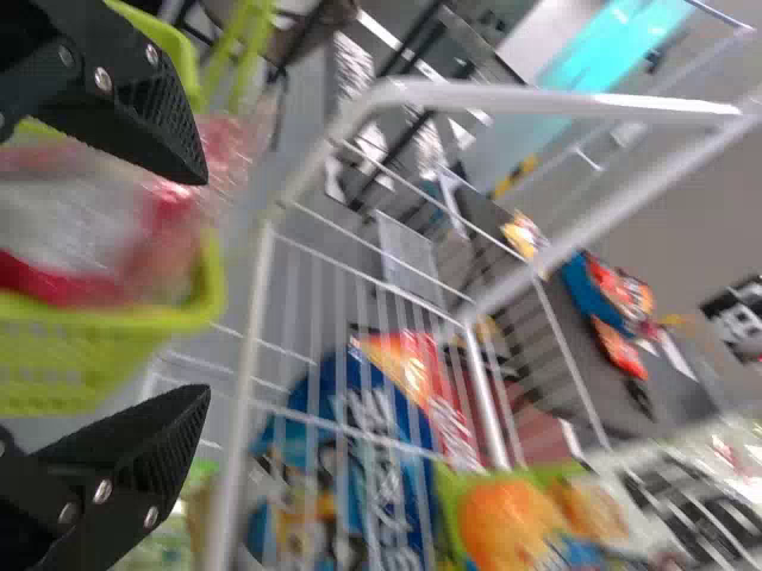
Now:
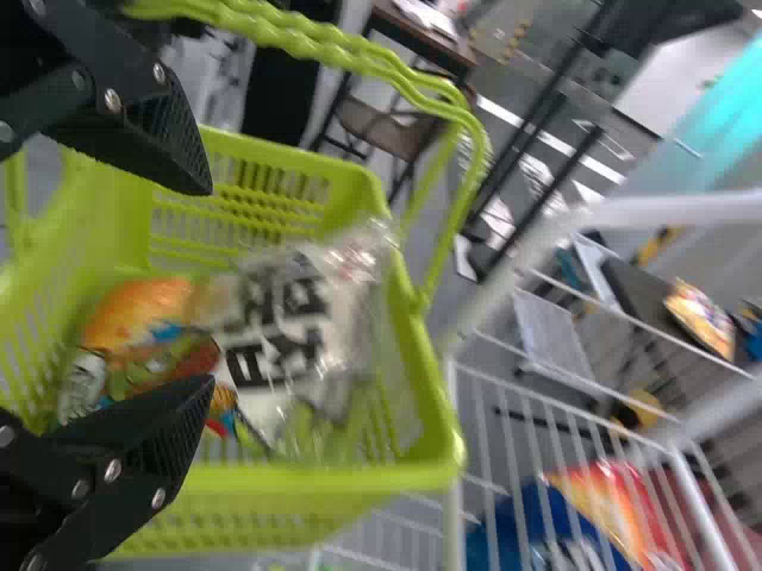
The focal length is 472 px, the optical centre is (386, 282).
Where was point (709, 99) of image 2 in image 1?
[566, 52]
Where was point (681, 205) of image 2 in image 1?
[470, 92]
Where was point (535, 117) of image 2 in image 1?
[413, 42]
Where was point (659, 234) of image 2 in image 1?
[512, 174]
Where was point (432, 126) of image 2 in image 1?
[305, 31]
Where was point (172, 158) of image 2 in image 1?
on the gripper
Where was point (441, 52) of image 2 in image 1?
out of view
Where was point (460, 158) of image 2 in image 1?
[340, 78]
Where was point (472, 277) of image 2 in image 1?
[341, 201]
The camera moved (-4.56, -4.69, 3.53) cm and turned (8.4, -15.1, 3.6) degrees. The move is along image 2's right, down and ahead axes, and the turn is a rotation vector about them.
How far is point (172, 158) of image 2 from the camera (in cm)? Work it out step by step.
Match in image 1: it moves with the camera, so can't triangulate
Estimated depth ≈ 13.7 cm
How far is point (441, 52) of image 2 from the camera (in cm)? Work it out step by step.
Match in image 1: out of view, so can't triangulate
Estimated depth ≈ 130.5 cm
